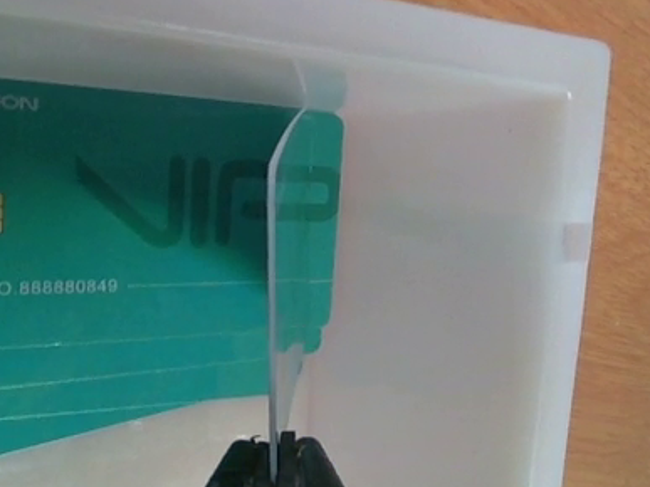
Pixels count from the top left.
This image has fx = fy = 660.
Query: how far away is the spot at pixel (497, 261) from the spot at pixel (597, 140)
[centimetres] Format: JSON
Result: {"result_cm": 2.7}
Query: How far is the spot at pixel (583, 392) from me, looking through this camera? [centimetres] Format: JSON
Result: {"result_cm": 25.0}
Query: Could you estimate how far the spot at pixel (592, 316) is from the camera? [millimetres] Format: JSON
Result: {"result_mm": 247}
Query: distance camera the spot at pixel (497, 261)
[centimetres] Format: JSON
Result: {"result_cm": 12.6}
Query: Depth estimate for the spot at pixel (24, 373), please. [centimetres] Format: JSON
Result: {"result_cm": 13.6}
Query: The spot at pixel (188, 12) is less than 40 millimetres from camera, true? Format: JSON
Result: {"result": false}
